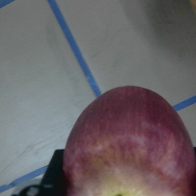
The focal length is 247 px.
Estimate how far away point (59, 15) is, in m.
0.330
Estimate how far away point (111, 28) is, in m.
0.332
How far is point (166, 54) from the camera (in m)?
0.338
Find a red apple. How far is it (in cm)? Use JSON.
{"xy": [130, 144], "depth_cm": 11.8}
